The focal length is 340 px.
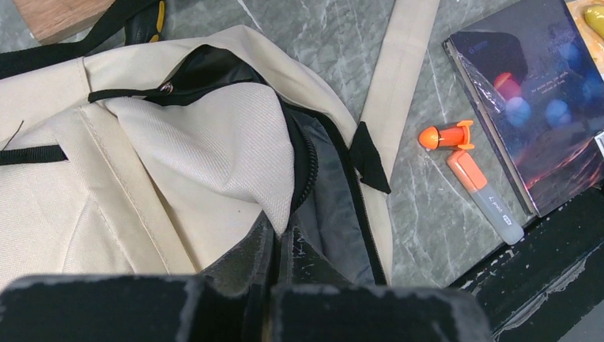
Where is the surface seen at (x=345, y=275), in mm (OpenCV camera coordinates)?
(40, 96, 313)

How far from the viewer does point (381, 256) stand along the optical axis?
33.5 cm

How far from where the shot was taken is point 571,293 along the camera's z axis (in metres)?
0.38

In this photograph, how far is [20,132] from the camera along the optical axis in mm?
258

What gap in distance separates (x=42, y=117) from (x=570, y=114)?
0.51m

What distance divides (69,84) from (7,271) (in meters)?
0.14

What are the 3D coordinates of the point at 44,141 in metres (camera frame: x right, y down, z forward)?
(-0.189, -0.022, 0.246)

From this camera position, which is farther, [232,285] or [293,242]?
[293,242]

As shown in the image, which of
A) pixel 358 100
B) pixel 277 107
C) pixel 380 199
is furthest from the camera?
pixel 358 100

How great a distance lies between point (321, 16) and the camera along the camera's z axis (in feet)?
1.18

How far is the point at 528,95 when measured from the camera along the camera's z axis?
0.37 metres

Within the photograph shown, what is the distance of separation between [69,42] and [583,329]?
0.62 meters

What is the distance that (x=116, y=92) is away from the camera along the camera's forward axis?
0.25m

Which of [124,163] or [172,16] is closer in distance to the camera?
[124,163]

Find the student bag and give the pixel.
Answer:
(201, 144)

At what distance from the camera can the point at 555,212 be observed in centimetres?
39.0

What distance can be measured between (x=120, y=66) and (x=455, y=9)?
1.153 feet

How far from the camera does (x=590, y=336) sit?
0.38m
